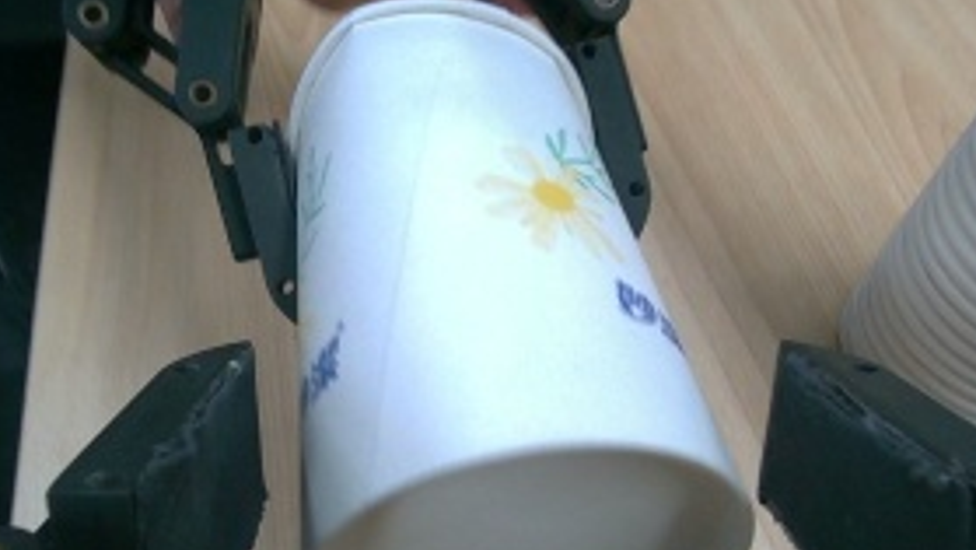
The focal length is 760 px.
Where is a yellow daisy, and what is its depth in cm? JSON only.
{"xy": [543, 197], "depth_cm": 10.8}
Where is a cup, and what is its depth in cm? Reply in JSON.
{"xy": [526, 506], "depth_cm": 7.4}
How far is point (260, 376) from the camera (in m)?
0.236
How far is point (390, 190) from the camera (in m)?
0.110
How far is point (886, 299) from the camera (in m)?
0.207
